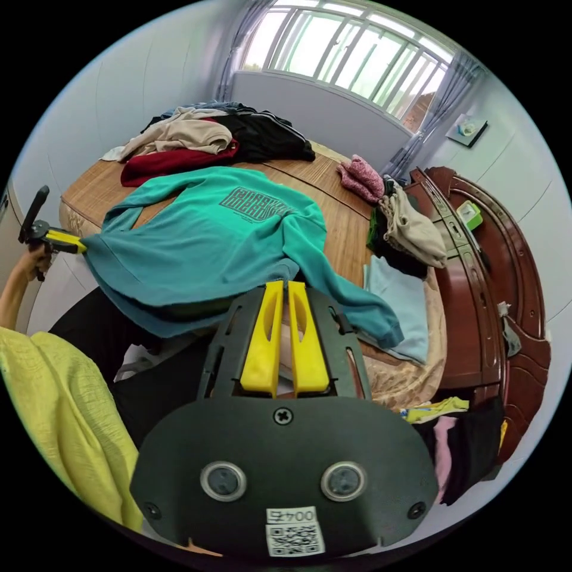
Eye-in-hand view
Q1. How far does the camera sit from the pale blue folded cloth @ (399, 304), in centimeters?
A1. approx. 66.0 centimeters

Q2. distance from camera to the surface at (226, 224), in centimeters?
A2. approx. 60.0 centimeters

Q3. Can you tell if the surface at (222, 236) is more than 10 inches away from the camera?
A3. yes

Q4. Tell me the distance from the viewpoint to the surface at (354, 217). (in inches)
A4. approx. 37.6 inches

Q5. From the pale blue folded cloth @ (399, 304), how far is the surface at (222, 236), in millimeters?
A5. approx. 813 millimeters

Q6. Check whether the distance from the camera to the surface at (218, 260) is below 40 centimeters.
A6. no

